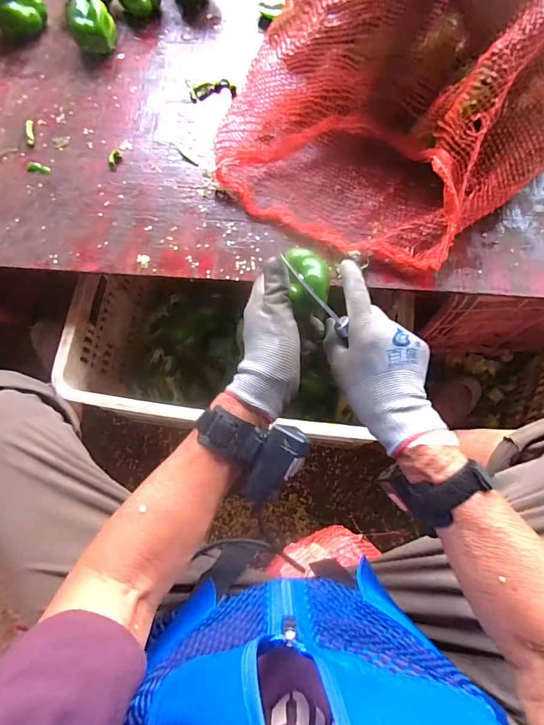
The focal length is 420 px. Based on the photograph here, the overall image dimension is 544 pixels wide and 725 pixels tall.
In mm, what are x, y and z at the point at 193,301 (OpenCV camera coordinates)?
(-167, -131, 883)

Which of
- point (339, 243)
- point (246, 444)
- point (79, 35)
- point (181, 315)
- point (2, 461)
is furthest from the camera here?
point (181, 315)

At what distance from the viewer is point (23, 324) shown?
0.92 metres

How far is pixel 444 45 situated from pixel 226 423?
51.1 cm

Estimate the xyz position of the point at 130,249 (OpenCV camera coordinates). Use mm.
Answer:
(-199, -160, 582)

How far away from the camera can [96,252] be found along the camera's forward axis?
0.59 m

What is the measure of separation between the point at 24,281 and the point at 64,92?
402 millimetres

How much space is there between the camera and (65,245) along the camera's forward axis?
23.12 inches

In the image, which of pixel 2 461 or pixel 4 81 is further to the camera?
pixel 4 81

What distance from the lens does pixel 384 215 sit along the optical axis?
569 millimetres

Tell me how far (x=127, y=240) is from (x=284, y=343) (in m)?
0.34

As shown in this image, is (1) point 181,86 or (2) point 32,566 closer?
(2) point 32,566

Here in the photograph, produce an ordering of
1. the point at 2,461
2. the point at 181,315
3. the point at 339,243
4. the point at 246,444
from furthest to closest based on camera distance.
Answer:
the point at 181,315 > the point at 339,243 > the point at 2,461 > the point at 246,444

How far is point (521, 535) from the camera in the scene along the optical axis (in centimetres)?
32.5

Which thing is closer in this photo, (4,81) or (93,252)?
(93,252)

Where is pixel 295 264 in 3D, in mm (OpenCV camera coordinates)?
(22, -93, 394)

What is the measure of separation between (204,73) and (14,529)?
2.272ft

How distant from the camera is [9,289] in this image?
34.67 inches

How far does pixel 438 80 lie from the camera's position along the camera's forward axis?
19.95 inches

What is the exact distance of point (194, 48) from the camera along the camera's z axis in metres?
0.67

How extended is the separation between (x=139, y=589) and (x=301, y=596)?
128mm

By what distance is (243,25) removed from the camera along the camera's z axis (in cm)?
68.8

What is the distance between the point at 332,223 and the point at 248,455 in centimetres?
36.5
